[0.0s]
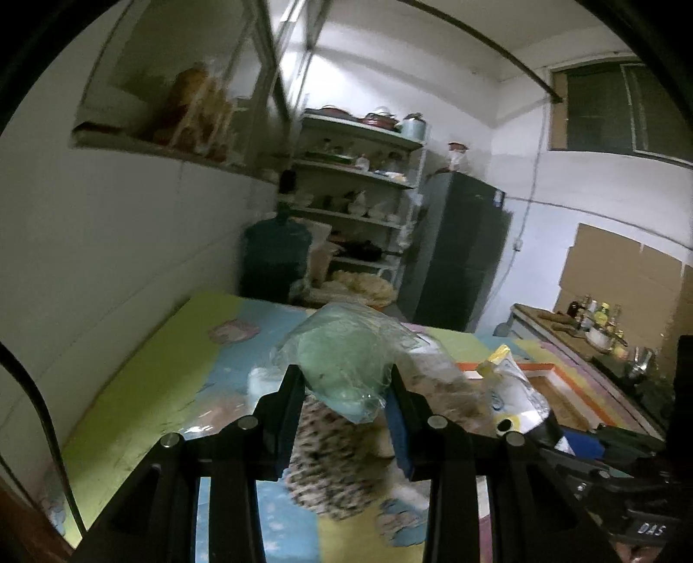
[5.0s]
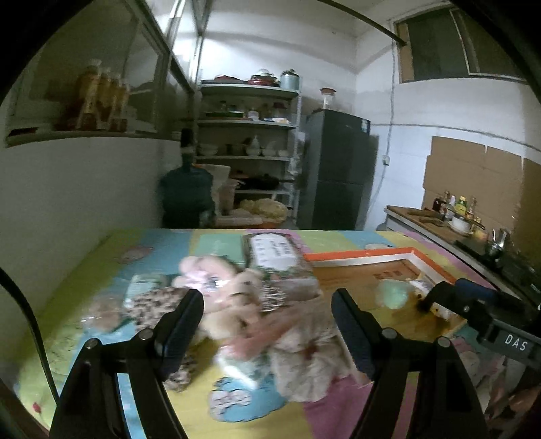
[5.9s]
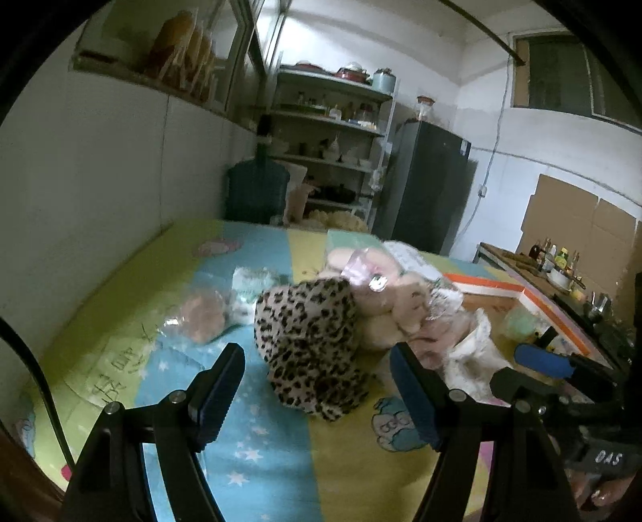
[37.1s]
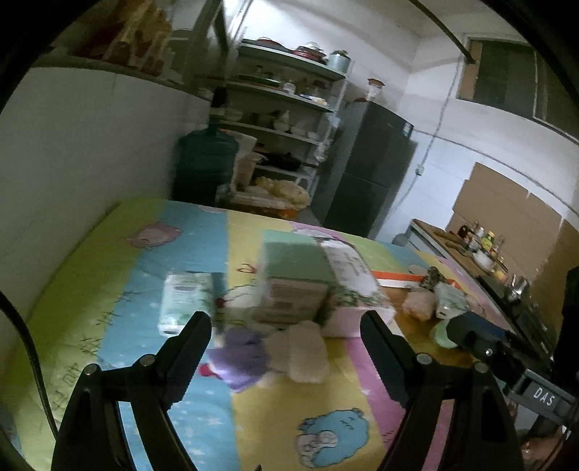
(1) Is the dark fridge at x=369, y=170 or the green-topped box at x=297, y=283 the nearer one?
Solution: The green-topped box.
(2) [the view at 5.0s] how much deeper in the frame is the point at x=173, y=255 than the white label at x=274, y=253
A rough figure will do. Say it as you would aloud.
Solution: Four inches.
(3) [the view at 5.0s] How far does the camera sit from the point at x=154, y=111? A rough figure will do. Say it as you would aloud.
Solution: Thirty-five inches.
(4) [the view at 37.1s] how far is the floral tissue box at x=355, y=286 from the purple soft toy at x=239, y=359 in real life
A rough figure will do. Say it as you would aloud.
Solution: Six inches.
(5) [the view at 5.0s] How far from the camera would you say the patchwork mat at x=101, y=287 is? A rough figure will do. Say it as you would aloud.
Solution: Ten inches.
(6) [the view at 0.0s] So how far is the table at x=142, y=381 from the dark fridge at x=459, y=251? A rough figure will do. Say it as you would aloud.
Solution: Eighty-five inches.
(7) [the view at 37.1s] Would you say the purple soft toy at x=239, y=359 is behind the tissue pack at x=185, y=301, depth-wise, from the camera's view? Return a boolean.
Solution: False
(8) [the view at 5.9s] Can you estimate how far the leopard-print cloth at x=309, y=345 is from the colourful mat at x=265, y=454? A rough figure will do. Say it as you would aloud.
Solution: Three inches.
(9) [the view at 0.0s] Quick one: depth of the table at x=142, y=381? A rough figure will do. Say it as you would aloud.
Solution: Nine inches.
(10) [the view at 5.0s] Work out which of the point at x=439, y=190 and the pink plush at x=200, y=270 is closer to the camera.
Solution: The pink plush at x=200, y=270.
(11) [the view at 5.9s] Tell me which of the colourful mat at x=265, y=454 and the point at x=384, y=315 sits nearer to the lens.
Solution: The colourful mat at x=265, y=454.
